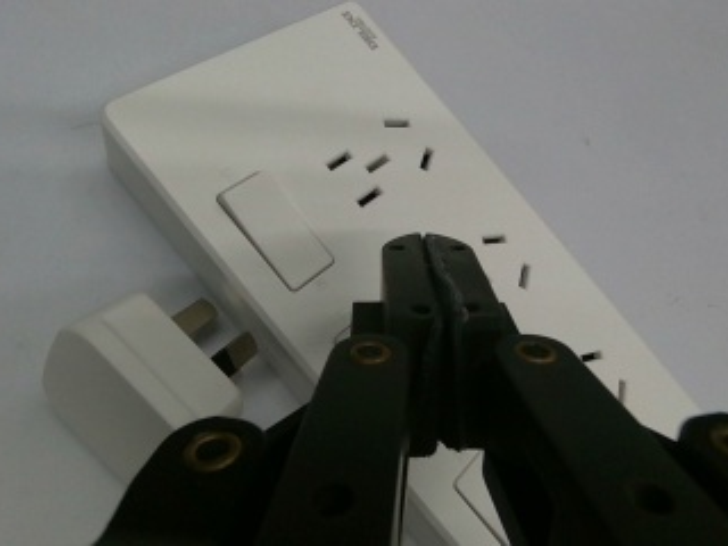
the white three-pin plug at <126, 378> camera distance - 9.0cm
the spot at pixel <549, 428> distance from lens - 5.7cm
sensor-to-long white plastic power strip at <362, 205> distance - 13.0cm
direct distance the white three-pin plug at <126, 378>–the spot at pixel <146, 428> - 1.1cm
